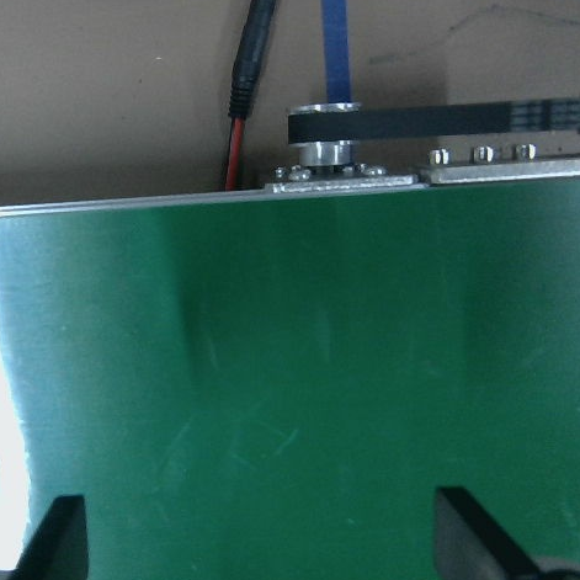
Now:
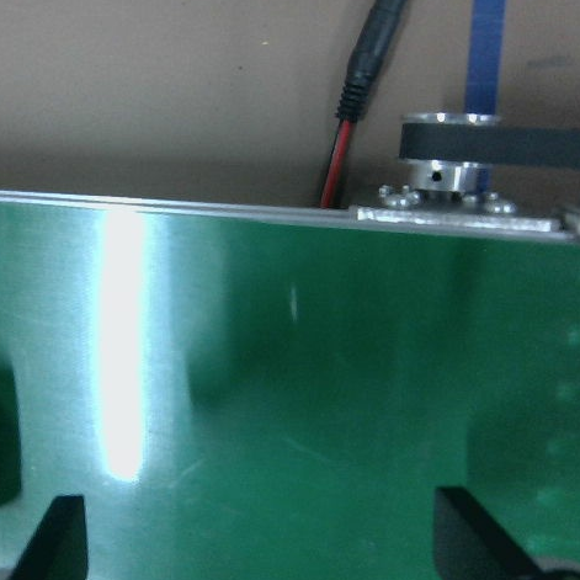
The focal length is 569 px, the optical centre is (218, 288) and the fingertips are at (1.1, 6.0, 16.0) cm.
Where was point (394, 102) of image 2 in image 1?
[272, 100]
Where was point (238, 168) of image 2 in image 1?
[149, 167]
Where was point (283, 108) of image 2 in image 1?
[182, 113]
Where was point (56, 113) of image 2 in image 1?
out of view
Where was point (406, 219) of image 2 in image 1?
[310, 188]
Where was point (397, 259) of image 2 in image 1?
[306, 220]
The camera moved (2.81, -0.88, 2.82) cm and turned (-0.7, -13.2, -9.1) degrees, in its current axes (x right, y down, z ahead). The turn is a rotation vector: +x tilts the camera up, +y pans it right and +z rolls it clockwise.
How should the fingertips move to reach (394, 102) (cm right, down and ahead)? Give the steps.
Same point in image 1: (272, 100)
Lens distortion: small
Without the rotation = (272, 100) rotated by (0.7, 13.2, 9.1) degrees = (442, 104)
Parallax in x = 442 - 394 = 48 px
Pixels from centre = 442 - 218 = 224 px
Depth = (focal length * move right - pixels from centre * move ahead) / parallax = (569 * 2.81 - 224 * 2.82) / 48 = (1598.89 - 631.68) / 48 = 967.21 / 48 = 20.2 cm
Right of the camera = (x - centre x) * depth / focal length = (394 - 218) * 20.2 / 569 = 6.2 cm
Down from the camera = (y - centre y) * depth / focal length = (102 - 288) * 20.2 / 569 = -6.6 cm
Offset = (right, down, depth) - fingertips = (6.2, -6.6, 20.2) - (1.1, 6.0, 16.0) = (5.1, -12.6, 4.2) cm
Would closing now pinch that exact spot? no
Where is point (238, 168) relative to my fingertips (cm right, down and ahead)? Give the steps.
Same point in image 1: (149, 167)
Lens distortion: small
Without the rotation = (149, 167) rotated by (0.7, 13.2, 9.1) degrees = (301, 160)
Parallax in x = 301 - 238 = 63 px
Pixels from centre = 301 - 218 = 83 px
Depth = (focal length * move right - pixels from centre * move ahead) / parallax = (569 * 2.81 - 83 * 2.82) / 63 = (1598.89 - 234.06) / 63 = 1364.83 / 63 = 21.7 cm
Right of the camera = (x - centre x) * depth / focal length = (238 - 218) * 21.7 / 569 = 0.8 cm
Down from the camera = (y - centre y) * depth / focal length = (168 - 288) * 21.7 / 569 = -4.6 cm
Offset = (right, down, depth) - fingertips = (0.8, -4.6, 21.7) - (1.1, 6.0, 16.0) = (-0.3, -10.6, 5.7) cm
Would closing now pinch that exact spot? no
